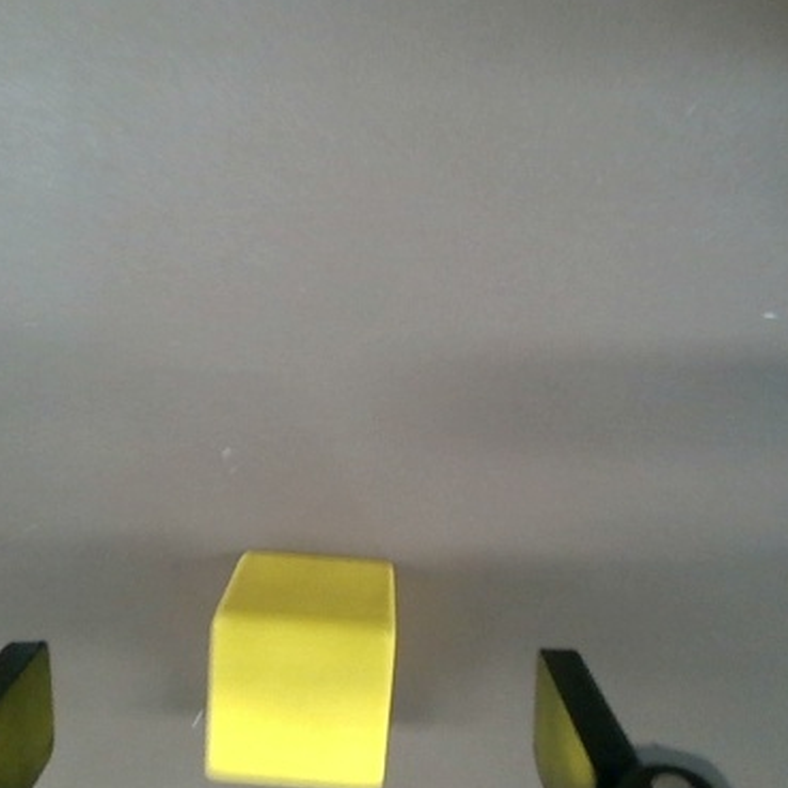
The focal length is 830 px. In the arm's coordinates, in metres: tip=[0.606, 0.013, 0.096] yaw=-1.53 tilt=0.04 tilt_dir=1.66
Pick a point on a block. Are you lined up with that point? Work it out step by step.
Block: at (304, 669)
Going straight down, the gripper lands at: (330, 518)
Gap right in the picture ≈ -0.004 m
Gap up in the picture ≈ -0.028 m
Picture right, in the arm's axes = (cos(yaw), sin(yaw)) = (cos(-1.53), sin(-1.53)) = (0.041, -0.999)
Picture up, in the arm's axes = (-sin(yaw), cos(yaw)) = (0.999, 0.041)
Move = gap right × picture right + gap up × picture up = -0.004 × (0.041, -0.999) + (-0.028) × (0.999, 0.041) = (-0.028, 0.003) m
New position = tip + move = (0.606, 0.013) + (-0.028, 0.003) = (0.578, 0.016) m
Distance to move = √((-0.028)² + 0.003²) = 0.028 m
Lined up (within 0.02 m)? 0.028 ≥ 0.02, so no
